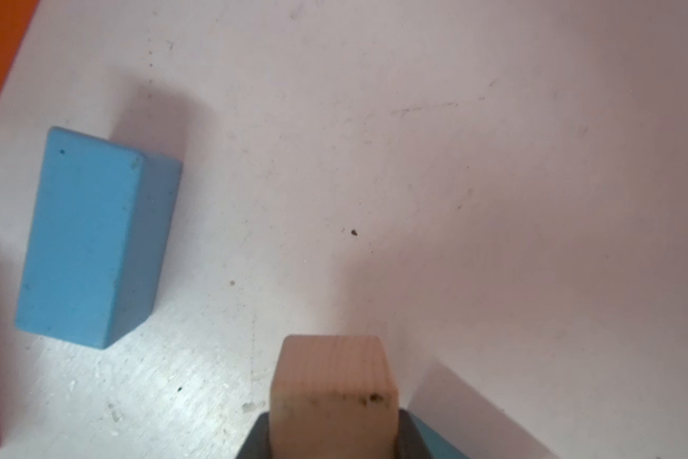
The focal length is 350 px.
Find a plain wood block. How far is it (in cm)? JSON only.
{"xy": [334, 397], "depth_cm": 7.6}
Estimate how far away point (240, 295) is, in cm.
13.4
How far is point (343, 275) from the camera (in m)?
0.135
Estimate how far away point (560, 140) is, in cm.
13.5
